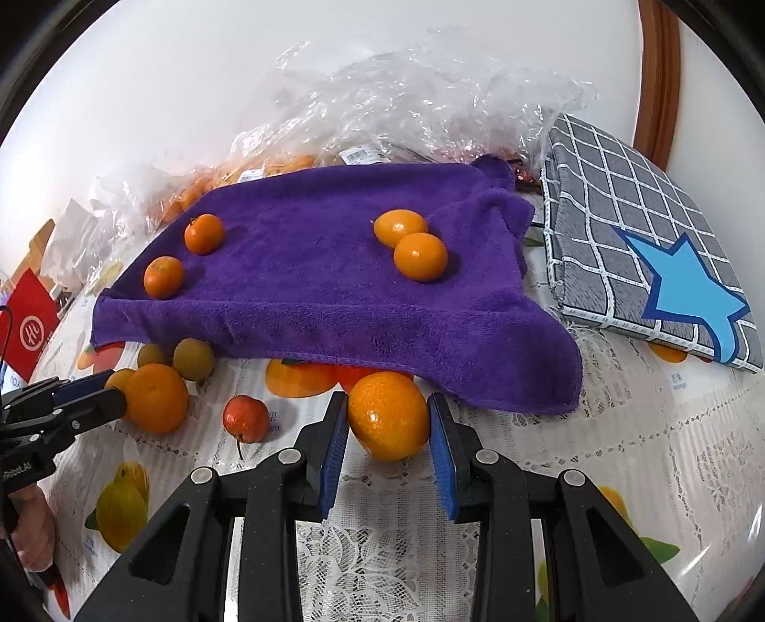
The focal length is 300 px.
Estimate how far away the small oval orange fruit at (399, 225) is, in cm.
21.0
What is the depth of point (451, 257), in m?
0.196
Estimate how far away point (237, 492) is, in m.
0.064
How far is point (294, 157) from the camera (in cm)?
33.5
